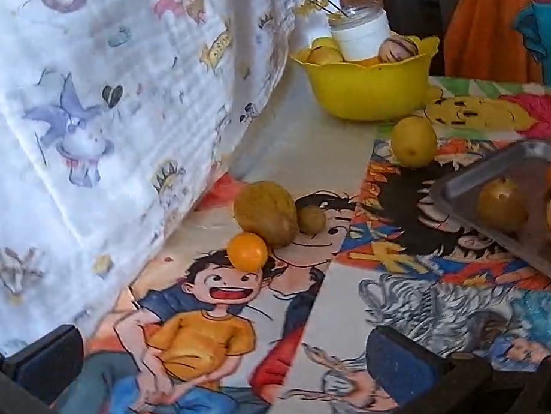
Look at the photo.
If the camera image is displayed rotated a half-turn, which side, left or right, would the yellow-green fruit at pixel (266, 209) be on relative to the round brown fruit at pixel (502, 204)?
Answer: Right.
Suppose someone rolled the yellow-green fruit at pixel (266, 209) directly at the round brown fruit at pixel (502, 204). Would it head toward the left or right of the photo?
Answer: Right.
